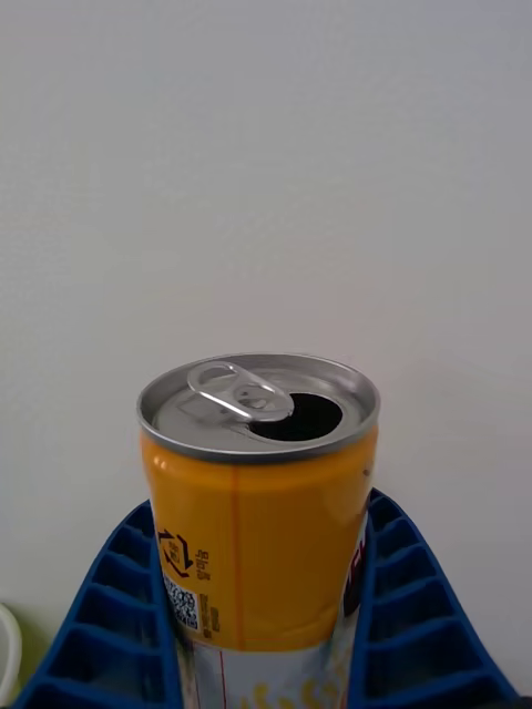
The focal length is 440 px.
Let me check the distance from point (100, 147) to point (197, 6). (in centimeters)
approx 5.9 cm
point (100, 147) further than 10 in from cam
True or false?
False
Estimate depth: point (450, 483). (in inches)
Its depth is about 6.8 in.
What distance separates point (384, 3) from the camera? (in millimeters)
Somewhere near 135 mm.
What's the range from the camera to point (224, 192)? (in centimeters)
Looks like 16.0 cm.
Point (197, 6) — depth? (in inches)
Somewhere near 5.7 in.
